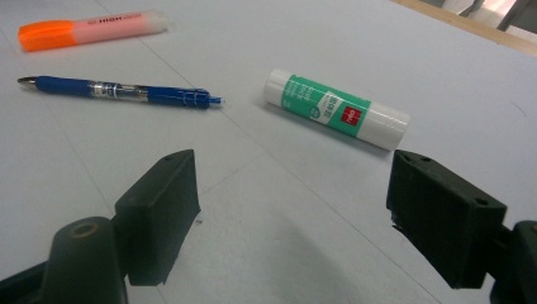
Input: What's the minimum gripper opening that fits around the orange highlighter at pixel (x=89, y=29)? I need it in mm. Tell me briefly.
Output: I'd put it at 22 millimetres.
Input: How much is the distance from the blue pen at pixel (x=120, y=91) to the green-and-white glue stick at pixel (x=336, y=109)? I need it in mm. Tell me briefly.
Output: About 151 millimetres, straight-line.
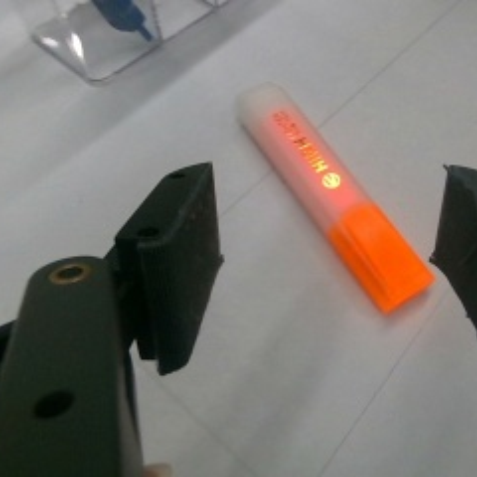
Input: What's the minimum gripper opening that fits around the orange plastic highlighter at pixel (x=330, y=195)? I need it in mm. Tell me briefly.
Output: I'd put it at 23 millimetres.
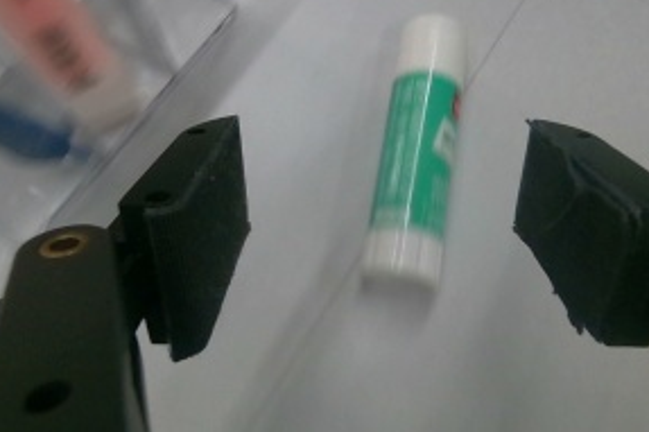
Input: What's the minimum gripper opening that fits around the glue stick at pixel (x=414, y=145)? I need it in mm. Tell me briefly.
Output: I'd put it at 23 millimetres.
